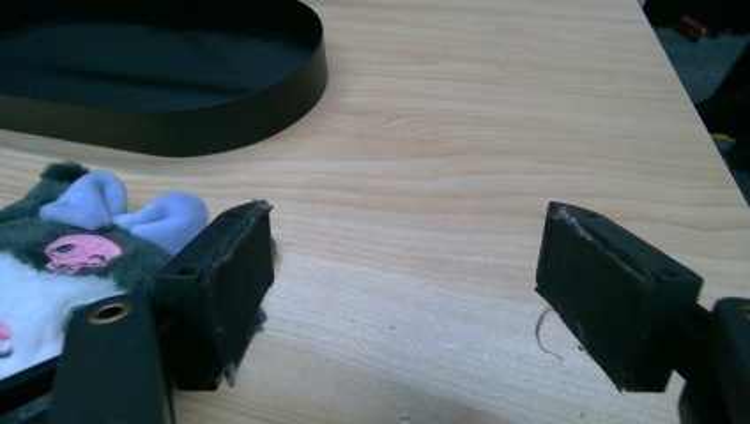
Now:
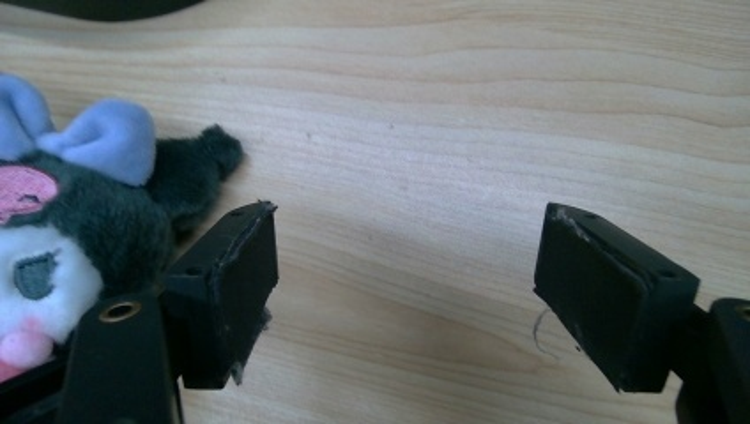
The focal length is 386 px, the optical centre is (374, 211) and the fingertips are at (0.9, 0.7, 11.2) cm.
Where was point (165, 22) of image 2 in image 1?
[222, 156]
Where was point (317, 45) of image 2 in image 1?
[344, 172]
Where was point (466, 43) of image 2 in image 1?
[468, 170]
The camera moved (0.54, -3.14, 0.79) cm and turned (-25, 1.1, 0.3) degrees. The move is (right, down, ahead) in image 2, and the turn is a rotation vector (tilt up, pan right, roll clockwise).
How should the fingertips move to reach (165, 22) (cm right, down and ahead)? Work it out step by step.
Match in image 1: (222, 156)
Lens distortion: small
Corrected for the turn = (222, 156) rotated by (25, -1.1, -0.3) degrees = (184, -41)
Disparity in y = -41 - 22 = -63 px
Pixels from centre = -41 - 211 = -252 px
Depth = (focal length * move down - pixels from centre * move ahead) / disparity = (386 * (-3.14) - (-252) * 0.79) / (-63) = (-1212.04 - (-199.08)) / (-63) = -1012.96 / (-63) = 16.1 cm
Right of the camera: about -8.9 cm
Down from the camera: about -8.1 cm
From the fingertips = (right, down, depth) - fingertips = (-8.9, -8.1, 16.1) - (0.9, 0.7, 11.2) = (-9.8, -8.8, 4.9) cm
Between the fingers? no
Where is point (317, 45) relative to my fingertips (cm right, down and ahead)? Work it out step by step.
Match in image 1: (344, 172)
Lens distortion: small
Corrected for the turn = (344, 172) rotated by (25, -1.1, -0.3) degrees = (330, -19)
Disparity in y = -19 - 45 = -64 px
Pixels from centre = -19 - 211 = -230 px
Depth = (focal length * move down - pixels from centre * move ahead) / disparity = (386 * (-3.14) - (-230) * 0.79) / (-64) = (-1212.04 - (-181.7)) / (-64) = -1030.34 / (-64) = 16.1 cm
Right of the camera = (x - centre x) * depth / focal length = (317 - 374) * 16.1 / 386 = -2.4 cm
Down from the camera = (y - centre y) * depth / focal length = (45 - 211) * 16.1 / 386 = -6.9 cm
From the fingertips = (right, down, depth) - fingertips = (-2.4, -6.9, 16.1) - (0.9, 0.7, 11.2) = (-3.3, -7.6, 4.9) cm
Between the fingers? no
